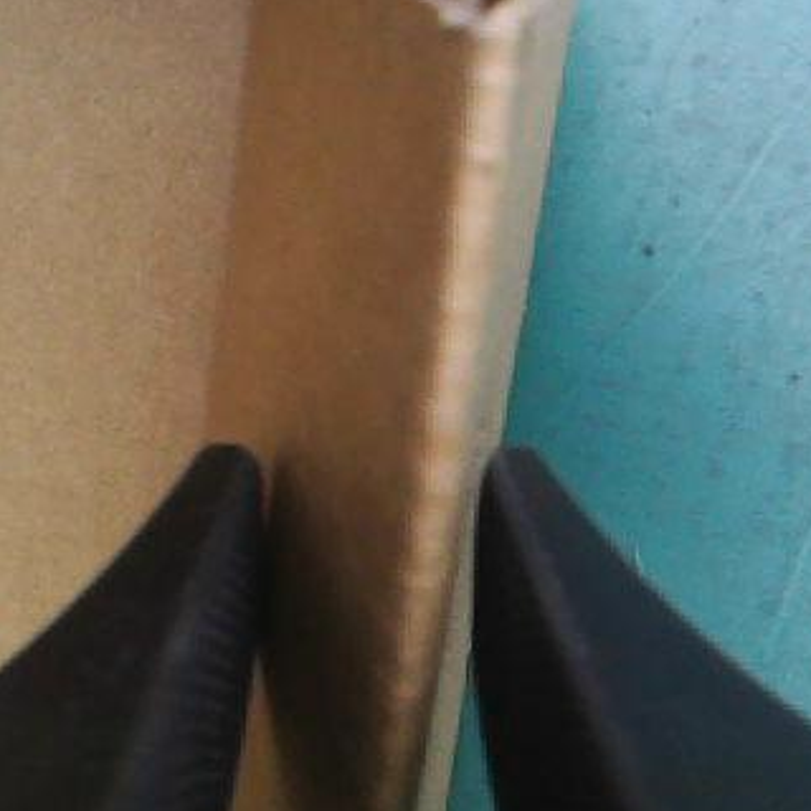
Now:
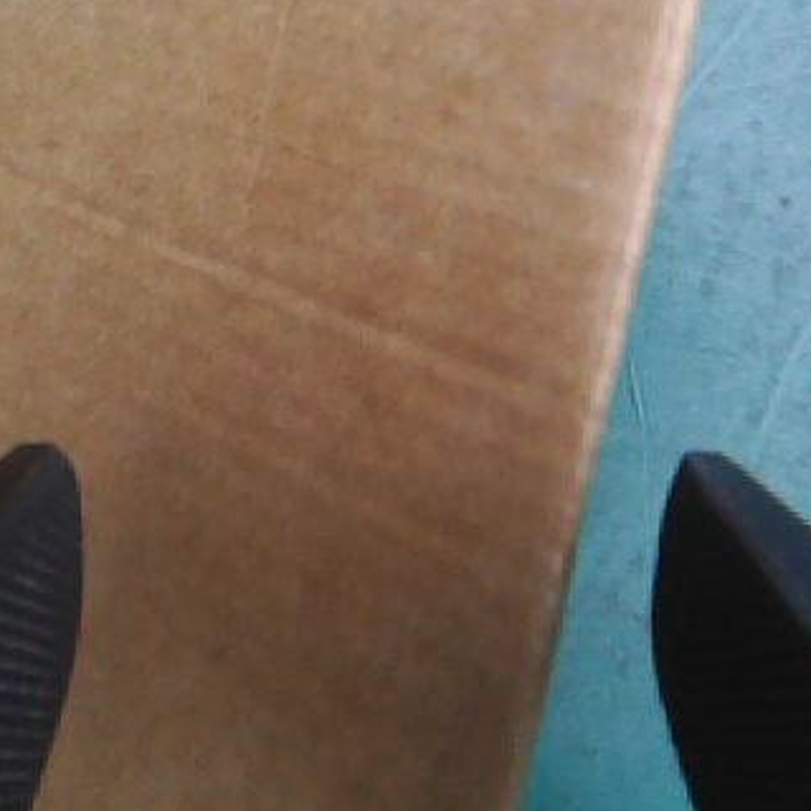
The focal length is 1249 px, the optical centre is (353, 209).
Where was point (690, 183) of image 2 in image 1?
[691, 358]
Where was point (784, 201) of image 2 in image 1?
[791, 377]
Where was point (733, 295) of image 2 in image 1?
[742, 476]
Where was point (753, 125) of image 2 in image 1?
[757, 296]
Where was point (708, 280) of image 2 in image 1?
[714, 459]
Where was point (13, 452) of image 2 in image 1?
on the gripper
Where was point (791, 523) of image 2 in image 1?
on the gripper
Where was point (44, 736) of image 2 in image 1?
on the gripper
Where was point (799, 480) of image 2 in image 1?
out of view
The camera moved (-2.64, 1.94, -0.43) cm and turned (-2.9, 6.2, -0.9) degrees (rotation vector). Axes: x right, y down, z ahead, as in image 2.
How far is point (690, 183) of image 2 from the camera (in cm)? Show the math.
Same point in image 1: (691, 358)
Lens distortion: small
Without the rotation = (691, 358) rotated by (2.9, -6.2, 0.9) degrees = (546, 296)
Disparity in x = 546 − 690 = -144 px
Pixels from centre = 546 − 353 = 193 px
Depth = (focal length × move right − pixels from centre × move ahead) ÷ disparity = (1249 × (-2.64) − 193 × (-0.43)) ÷ (-144) = (-3297.36 − (-82.99)) ÷ (-144) = -3214.37 ÷ (-144) = 22.3 cm
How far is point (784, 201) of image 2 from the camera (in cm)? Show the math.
Same point in image 1: (791, 377)
Lens distortion: small
Without the rotation = (791, 377) rotated by (2.9, -6.2, 0.9) degrees = (640, 314)
Disparity in x = 640 − 784 = -144 px
Pixels from centre = 640 − 353 = 287 px
Depth = (focal length × move right − pixels from centre × move ahead) ÷ disparity = (1249 × (-2.64) − 287 × (-0.43)) ÷ (-144) = (-3297.36 − (-123.41)) ÷ (-144) = -3173.95 ÷ (-144) = 22.0 cm
